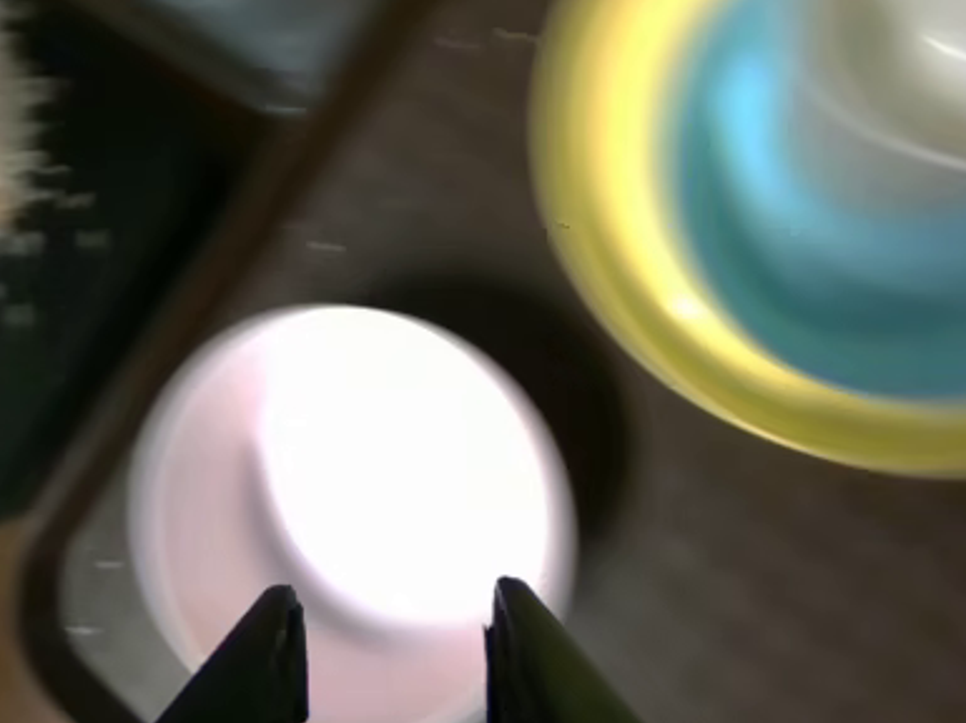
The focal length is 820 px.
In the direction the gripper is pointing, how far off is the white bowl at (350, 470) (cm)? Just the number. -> 15.6
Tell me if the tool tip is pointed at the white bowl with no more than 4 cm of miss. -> No
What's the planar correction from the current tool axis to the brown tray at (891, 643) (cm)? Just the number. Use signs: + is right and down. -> [14.2, 9.5]
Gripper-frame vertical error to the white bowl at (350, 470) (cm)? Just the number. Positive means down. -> 7.4
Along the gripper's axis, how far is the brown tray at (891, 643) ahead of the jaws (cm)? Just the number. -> 10.0
